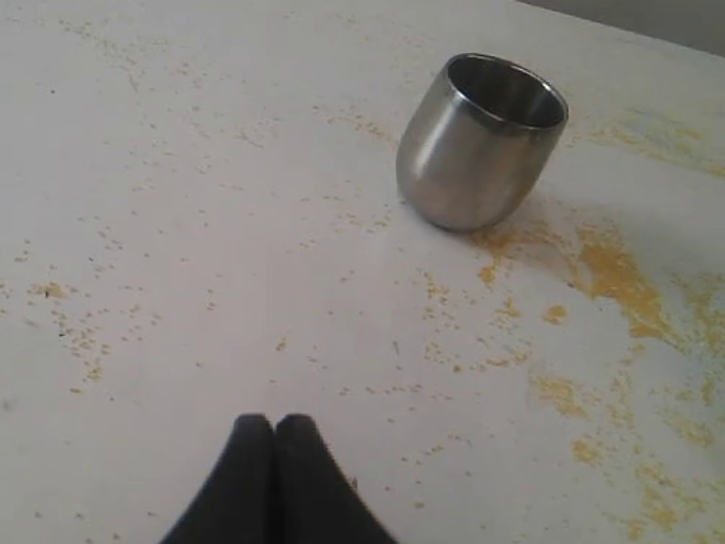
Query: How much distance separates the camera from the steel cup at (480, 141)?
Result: 336 mm
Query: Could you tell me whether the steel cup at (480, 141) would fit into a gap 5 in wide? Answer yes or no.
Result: yes
